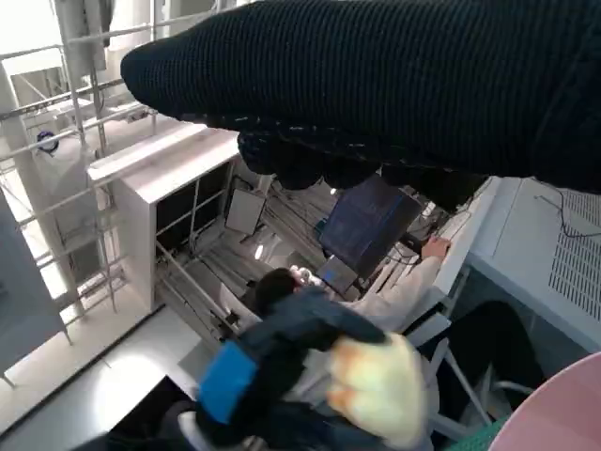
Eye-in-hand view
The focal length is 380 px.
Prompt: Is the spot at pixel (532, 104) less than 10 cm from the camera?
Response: Yep

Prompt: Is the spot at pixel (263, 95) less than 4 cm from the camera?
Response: Nope

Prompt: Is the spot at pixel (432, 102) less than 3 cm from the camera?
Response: Nope

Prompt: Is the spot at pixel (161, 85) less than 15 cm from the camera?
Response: Yep

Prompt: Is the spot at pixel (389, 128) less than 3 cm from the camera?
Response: Nope

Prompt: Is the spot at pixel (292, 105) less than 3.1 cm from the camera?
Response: Nope

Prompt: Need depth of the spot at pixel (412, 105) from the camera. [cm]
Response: 6.6

